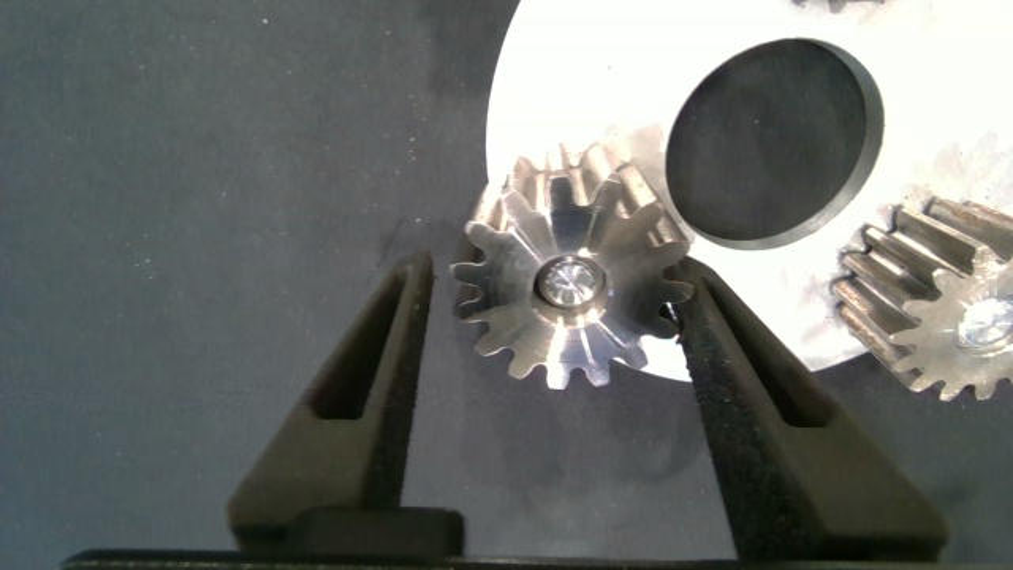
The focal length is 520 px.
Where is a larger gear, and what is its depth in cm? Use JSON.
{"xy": [578, 238], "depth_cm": 10.2}
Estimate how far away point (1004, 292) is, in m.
0.109
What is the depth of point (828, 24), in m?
0.115
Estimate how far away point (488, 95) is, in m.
0.129
